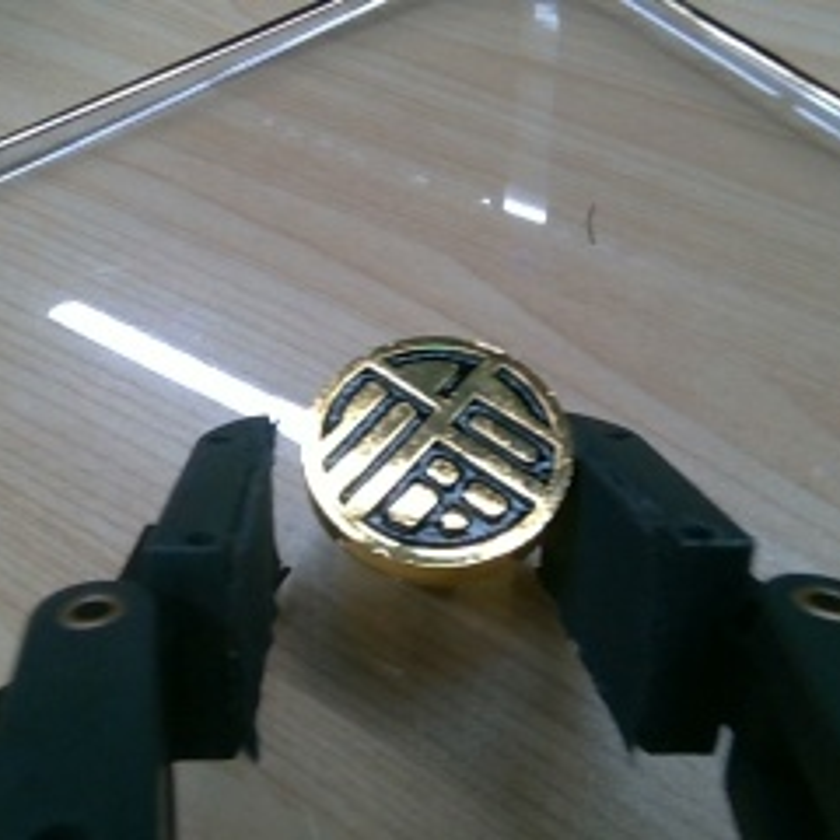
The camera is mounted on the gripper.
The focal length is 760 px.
How wide do my fingers need to spread to hold the gold round knob?

A gripper closing on the gold round knob needs an opening of about 3.0 cm.

Along the viewing direction, how far away is the gold round knob?

The depth of the gold round knob is 8.9 cm.

